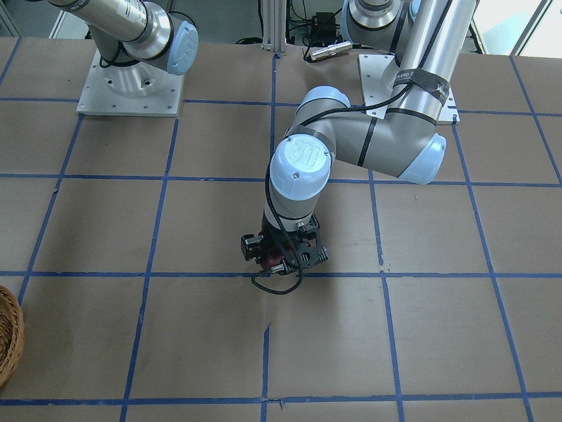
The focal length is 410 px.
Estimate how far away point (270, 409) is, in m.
0.726
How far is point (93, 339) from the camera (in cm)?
77.0
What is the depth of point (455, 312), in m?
0.832
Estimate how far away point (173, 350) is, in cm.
77.0
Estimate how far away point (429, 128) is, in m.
0.571
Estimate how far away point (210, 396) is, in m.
0.732
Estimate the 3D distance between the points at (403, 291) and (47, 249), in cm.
75.2
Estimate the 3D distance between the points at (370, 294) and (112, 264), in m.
0.537
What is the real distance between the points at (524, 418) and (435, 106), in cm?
59.1
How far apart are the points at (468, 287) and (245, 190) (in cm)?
53.3
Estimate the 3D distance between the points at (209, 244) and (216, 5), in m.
1.956
